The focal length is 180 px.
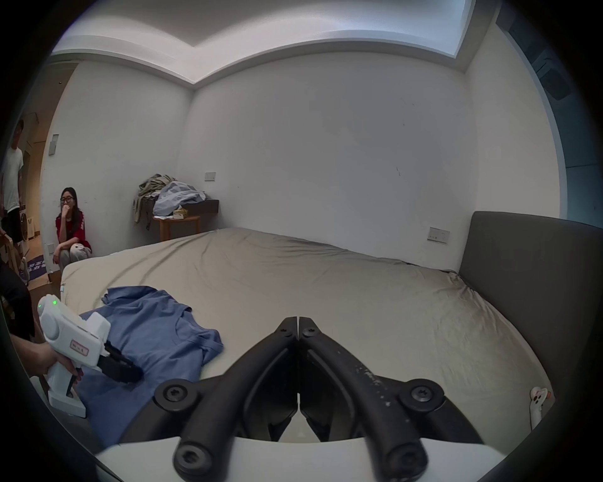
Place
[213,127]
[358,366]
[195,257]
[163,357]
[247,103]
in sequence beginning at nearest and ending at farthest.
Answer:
[358,366], [163,357], [195,257], [247,103], [213,127]

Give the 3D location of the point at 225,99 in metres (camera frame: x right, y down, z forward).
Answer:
(-0.853, -1.607, 1.468)

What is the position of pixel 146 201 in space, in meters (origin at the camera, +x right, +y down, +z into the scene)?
(-1.552, -0.399, 1.311)

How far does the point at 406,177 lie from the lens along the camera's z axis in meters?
1.070

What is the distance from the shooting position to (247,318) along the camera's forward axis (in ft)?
1.479

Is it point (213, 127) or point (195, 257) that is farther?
point (213, 127)

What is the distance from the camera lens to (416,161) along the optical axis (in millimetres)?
1018

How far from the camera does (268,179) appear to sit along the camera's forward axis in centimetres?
144.7

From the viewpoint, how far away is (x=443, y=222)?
101.6 cm

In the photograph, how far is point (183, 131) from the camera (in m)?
1.763

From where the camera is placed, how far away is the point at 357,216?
1248mm

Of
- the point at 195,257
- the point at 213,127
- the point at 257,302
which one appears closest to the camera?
the point at 257,302

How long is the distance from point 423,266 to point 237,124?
2101mm

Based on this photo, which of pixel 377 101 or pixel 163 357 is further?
pixel 377 101

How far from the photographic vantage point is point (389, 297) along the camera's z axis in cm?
66.1

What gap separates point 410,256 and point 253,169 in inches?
58.12

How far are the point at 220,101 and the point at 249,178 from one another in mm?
1154

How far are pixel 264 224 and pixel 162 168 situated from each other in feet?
5.354

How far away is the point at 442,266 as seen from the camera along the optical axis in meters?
1.060

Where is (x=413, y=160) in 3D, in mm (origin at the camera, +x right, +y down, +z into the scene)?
(796, -583, 1026)

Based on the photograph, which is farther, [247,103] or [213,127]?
[213,127]

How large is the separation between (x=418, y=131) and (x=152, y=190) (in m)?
2.515

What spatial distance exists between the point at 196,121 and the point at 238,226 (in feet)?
5.096
